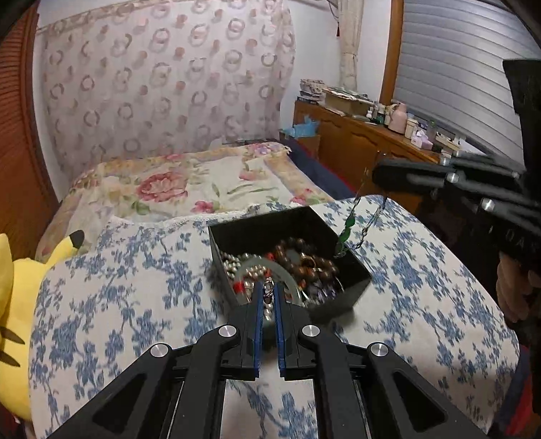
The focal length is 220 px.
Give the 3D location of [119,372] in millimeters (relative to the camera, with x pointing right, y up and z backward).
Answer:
(-145, -142, -134)

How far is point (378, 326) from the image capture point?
204mm

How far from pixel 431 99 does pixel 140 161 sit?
6.963 ft

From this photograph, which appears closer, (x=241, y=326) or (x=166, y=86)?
(x=241, y=326)

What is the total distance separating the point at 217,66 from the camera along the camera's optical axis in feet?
5.001

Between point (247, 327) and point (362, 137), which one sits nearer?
point (247, 327)

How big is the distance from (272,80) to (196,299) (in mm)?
2096

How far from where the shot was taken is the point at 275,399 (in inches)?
5.57

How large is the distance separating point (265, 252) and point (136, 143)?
6.192ft

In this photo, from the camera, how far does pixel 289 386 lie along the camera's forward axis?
0.500 ft

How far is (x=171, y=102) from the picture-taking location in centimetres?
154.1

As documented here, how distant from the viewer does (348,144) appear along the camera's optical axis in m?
1.588

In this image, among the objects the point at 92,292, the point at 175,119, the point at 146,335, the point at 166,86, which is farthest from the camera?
the point at 175,119

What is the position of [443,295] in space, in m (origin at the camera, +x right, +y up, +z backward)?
(0.259, -0.108, -0.237)

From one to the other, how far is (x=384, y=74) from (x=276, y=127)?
120.3 cm

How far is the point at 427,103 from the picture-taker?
1.243 m

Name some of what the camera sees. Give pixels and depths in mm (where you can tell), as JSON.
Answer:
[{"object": "small silver trinket", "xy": [267, 287]}, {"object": "open black square box", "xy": [290, 262], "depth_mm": 248}, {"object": "blue floral white bedspread", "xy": [125, 276], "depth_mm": 225}, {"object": "pale green bangle", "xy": [276, 272]}]

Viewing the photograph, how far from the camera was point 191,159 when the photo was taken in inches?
46.09
